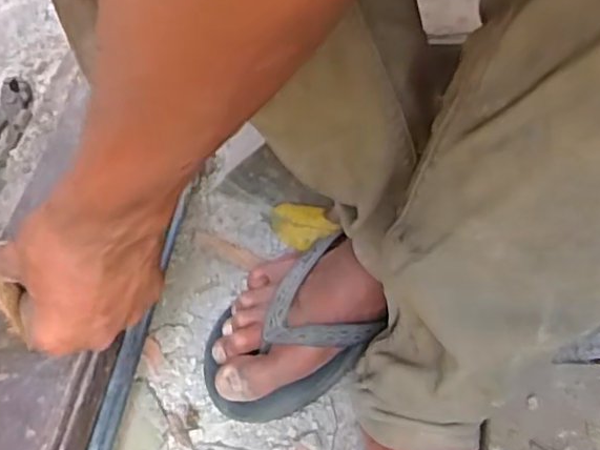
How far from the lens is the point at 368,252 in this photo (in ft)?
1.59

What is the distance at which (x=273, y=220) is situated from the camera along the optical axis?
61.6 centimetres

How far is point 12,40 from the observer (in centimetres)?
80.7

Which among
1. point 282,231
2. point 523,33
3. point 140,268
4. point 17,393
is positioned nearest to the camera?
point 523,33

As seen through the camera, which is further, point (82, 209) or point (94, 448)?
point (94, 448)

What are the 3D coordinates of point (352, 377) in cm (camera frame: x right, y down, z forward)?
(4.2, 12.1, 51.7)

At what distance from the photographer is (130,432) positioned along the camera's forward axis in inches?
19.45

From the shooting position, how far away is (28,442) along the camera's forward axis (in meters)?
0.43

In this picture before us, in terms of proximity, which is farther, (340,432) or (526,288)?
(340,432)

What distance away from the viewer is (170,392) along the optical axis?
52.3cm

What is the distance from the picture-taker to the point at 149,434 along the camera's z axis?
496 mm

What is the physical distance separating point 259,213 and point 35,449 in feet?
0.92

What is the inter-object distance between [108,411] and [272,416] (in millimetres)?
119

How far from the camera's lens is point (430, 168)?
0.30 m

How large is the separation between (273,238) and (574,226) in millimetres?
372

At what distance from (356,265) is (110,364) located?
196mm

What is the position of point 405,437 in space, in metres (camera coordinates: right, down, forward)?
(0.063, 0.127, 0.388)

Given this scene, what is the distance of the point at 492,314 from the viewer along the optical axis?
322 mm

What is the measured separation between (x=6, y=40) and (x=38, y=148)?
247 mm

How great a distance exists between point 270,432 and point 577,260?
29.0 cm

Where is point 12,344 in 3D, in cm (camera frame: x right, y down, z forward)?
(-19.6, 8.2, 46.8)

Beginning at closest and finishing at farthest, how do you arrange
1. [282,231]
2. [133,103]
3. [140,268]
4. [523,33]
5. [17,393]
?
[523,33] → [133,103] → [140,268] → [17,393] → [282,231]

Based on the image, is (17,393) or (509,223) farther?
(17,393)
